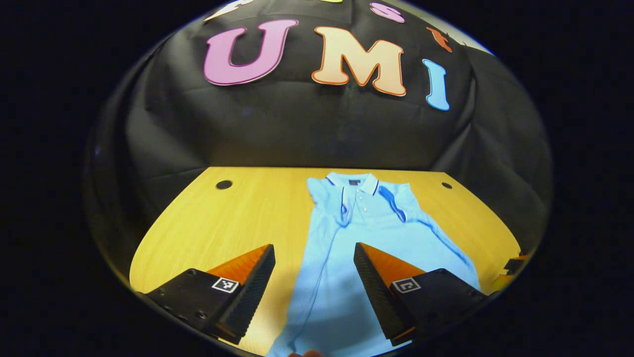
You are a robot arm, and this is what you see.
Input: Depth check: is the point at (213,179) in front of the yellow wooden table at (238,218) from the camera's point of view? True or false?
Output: false
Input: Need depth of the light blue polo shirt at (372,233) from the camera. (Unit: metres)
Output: 0.270 metres
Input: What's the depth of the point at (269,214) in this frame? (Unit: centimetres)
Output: 30.1 centimetres
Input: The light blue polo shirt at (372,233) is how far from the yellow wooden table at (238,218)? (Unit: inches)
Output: 10.2 inches
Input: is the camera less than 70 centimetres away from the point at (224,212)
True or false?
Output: true
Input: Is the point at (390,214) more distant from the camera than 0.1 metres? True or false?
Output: true
